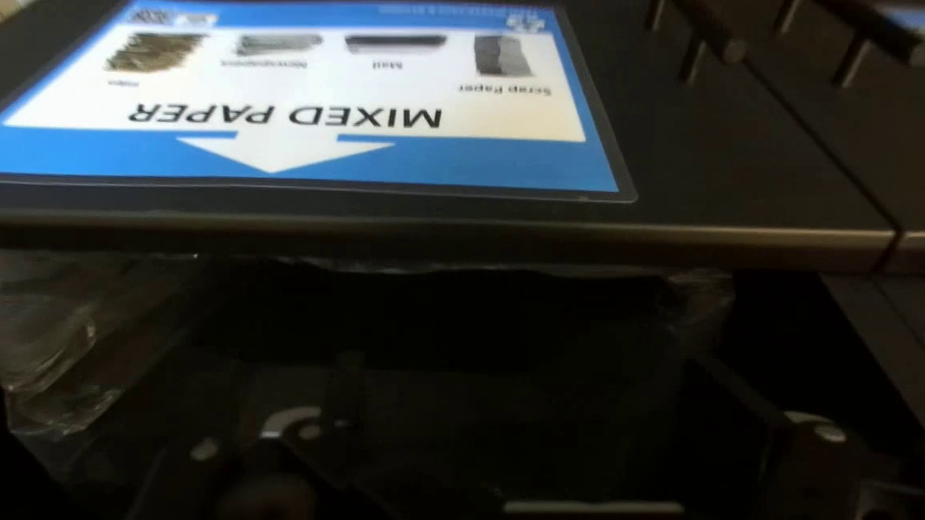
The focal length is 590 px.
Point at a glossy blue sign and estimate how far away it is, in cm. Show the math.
Location: (282, 93)
Edge pixels: (36, 83), (594, 101)
Size in pixels = sqrt((594 - 36)**2 + (101 - 83)**2) = 558 px
Actual size ~ 28.5 cm
Depth = focal length * actual size / size in pixels = 590 * 28.5 / 558 = 30.1 cm
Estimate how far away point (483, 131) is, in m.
0.27
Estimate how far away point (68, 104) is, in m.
0.29
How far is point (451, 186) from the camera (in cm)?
23.8
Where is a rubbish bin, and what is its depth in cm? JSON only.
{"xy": [282, 229], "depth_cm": 22.7}
